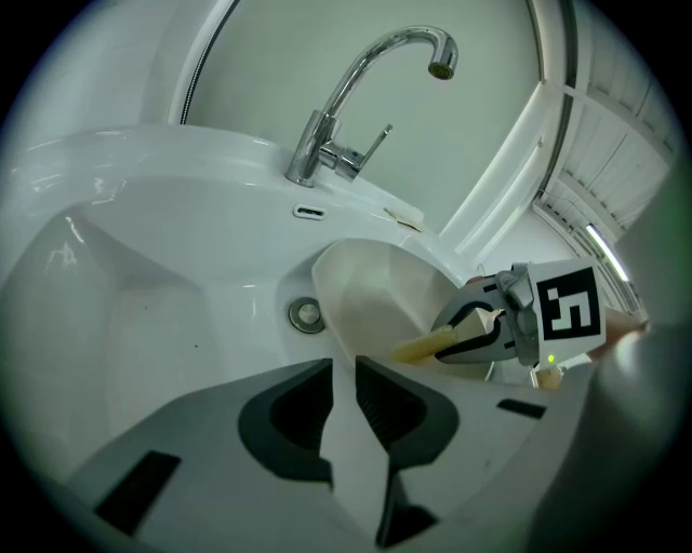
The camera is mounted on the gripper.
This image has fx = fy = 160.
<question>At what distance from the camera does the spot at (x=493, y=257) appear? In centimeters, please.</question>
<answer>234 cm</answer>
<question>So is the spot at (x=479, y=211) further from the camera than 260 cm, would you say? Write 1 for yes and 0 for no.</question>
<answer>0</answer>
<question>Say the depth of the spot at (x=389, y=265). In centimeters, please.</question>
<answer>36 cm</answer>
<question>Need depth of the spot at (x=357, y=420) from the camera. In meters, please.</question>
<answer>0.16 m</answer>
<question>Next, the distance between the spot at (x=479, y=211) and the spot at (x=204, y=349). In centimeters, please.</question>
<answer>166 cm</answer>
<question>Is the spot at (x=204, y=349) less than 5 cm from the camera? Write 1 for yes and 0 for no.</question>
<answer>0</answer>
